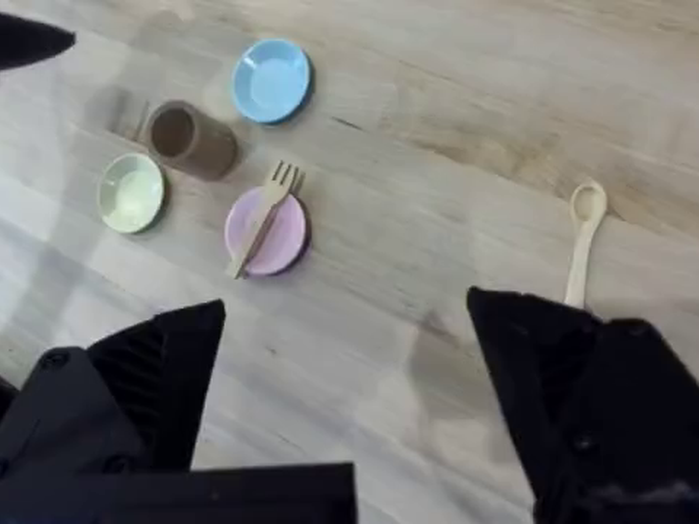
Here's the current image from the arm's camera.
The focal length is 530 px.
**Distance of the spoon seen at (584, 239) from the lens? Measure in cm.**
roughly 39.5 cm

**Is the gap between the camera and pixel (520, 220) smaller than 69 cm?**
yes

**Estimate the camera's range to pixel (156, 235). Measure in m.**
roughly 0.519 m

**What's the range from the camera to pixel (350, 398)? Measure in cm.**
roughly 44.5 cm

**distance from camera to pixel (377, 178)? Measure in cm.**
roughly 45.4 cm

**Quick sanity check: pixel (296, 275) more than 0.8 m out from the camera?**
no

